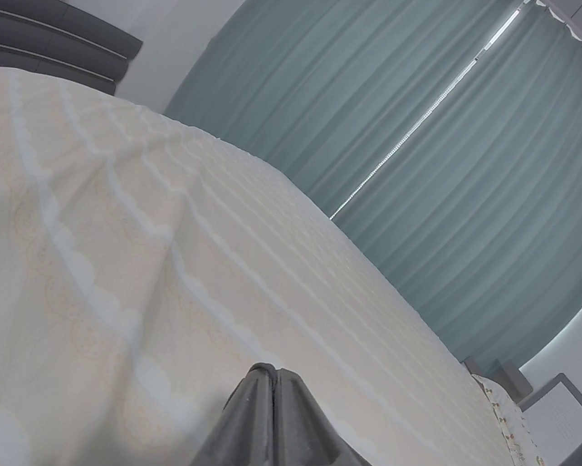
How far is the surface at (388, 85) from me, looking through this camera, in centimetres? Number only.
124.5
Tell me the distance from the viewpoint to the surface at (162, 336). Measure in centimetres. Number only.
11.1
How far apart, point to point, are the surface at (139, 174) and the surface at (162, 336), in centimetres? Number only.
18.3
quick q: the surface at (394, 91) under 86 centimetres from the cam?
nope
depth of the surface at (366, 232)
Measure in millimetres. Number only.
1366
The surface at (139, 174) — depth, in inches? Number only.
8.5
